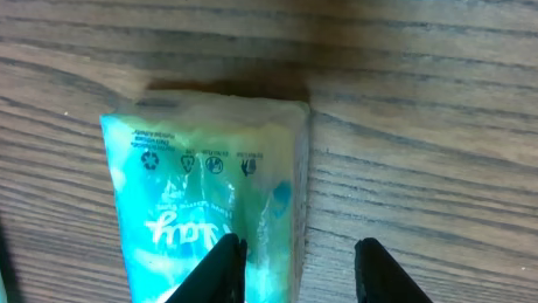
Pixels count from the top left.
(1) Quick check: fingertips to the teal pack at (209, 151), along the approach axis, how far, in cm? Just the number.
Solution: 0.6
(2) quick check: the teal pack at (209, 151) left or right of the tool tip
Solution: left
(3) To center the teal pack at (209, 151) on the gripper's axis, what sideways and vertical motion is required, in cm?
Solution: 2.4 to the left and 2.6 up
